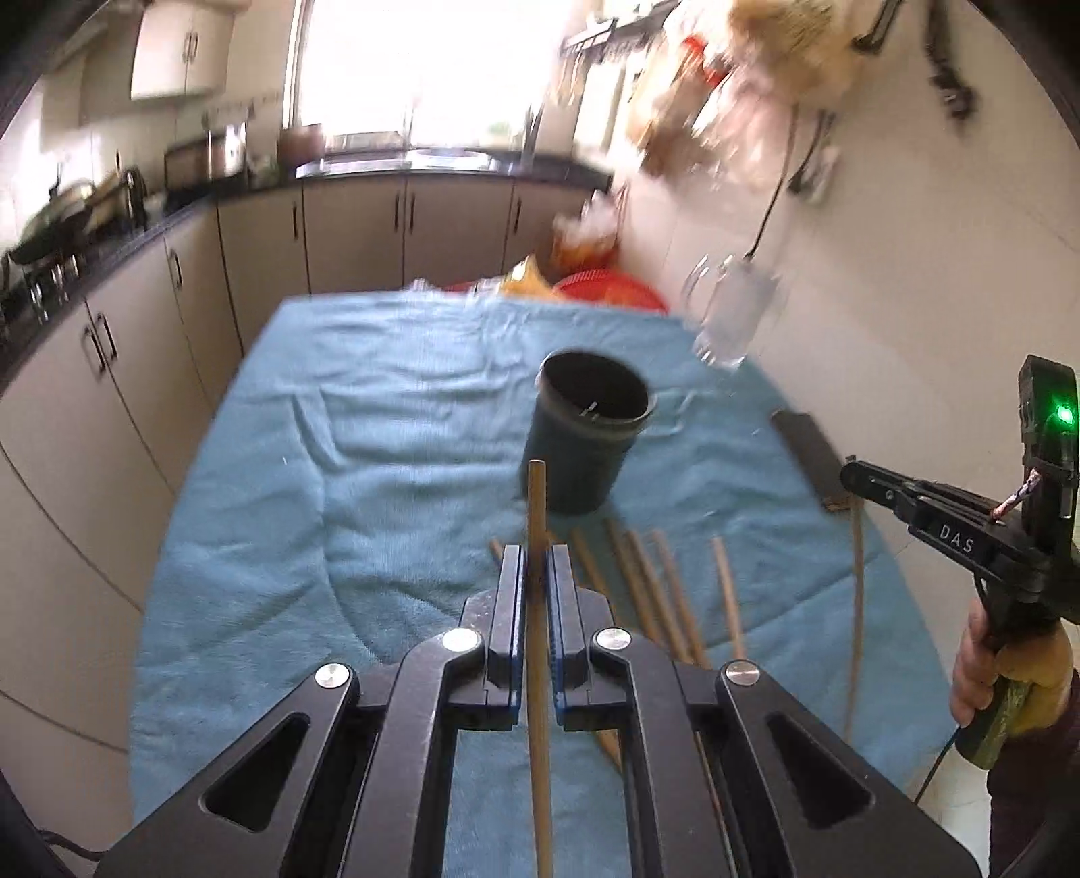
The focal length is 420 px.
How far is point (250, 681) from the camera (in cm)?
17.7
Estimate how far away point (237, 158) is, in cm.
92.7
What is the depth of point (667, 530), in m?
0.326
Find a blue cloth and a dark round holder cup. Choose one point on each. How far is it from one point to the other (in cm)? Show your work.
Blue cloth: at (350, 485), depth ≈ 30.1 cm
Dark round holder cup: at (579, 382), depth ≈ 30.5 cm
Gap across the image ≈ 19.3 cm
Depth gap = 30.5 - 30.1 = 0.4 cm
Total distance = sqrt(gap across the image^2 + depth gap^2) = sqrt(19.3^2 + 0.4^2) = 19.3 cm
